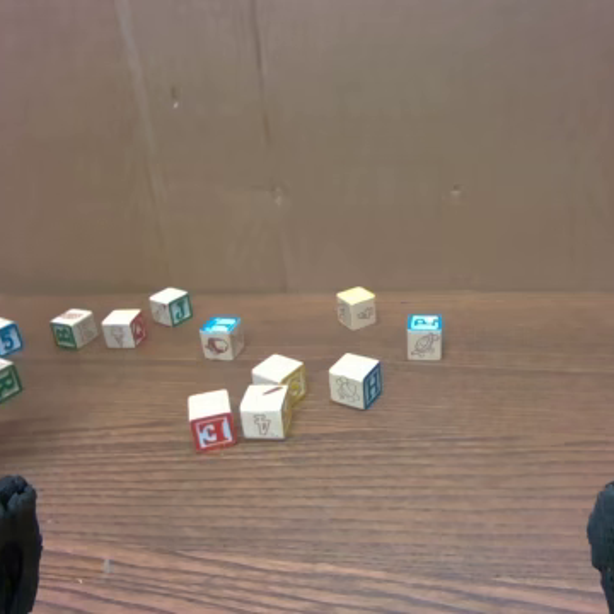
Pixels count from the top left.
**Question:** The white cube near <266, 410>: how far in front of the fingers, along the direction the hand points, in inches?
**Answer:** 10.1 in

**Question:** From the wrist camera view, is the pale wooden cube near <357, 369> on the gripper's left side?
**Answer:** no

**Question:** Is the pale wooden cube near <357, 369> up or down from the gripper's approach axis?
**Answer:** down

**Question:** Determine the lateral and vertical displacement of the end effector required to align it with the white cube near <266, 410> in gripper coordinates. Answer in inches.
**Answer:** left by 1.8 in and down by 6.3 in

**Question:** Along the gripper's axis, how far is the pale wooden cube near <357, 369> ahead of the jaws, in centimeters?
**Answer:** 30.2 cm

